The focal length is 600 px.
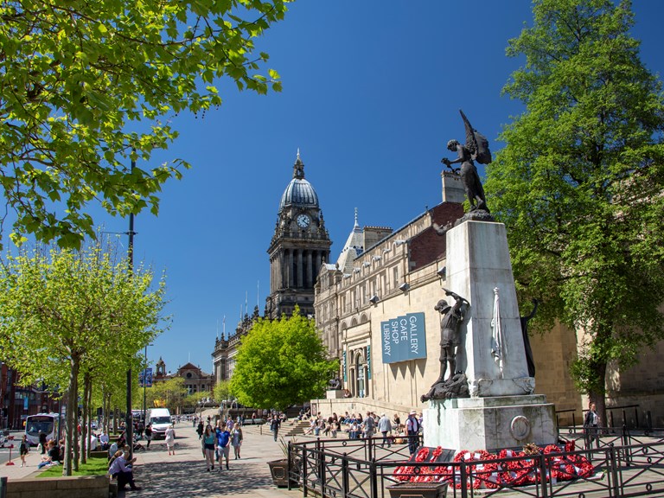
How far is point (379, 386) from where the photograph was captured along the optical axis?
4784cm

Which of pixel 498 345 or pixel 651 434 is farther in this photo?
pixel 651 434

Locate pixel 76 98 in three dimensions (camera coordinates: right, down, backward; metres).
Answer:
(-3.16, -1.87, -7.49)

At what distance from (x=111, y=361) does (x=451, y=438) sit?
17.3 m

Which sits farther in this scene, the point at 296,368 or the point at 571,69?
the point at 296,368

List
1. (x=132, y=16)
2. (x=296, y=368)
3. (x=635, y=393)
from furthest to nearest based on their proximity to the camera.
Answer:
(x=296, y=368)
(x=635, y=393)
(x=132, y=16)

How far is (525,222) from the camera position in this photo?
24328 mm

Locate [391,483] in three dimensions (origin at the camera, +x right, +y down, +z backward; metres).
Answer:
(1.43, 5.66, -14.49)

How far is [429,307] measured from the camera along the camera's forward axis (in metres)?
40.5

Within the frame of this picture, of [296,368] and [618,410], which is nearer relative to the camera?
[618,410]

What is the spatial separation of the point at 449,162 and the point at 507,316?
4081 millimetres

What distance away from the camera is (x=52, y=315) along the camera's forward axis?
21.9 m

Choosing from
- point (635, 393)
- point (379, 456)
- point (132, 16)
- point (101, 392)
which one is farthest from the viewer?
point (101, 392)

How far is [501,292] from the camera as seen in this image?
1342 centimetres

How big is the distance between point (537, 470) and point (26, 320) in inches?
724

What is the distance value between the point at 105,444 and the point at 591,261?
28329 mm

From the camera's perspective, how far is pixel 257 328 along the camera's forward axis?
210 ft

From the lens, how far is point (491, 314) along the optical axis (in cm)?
1320

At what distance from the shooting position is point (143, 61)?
874 centimetres

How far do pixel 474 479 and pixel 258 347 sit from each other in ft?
164

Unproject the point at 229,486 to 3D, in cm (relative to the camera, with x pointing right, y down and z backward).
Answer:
(-316, 733, -1864)

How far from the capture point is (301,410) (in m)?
68.9

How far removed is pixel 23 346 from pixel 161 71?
57.7 ft
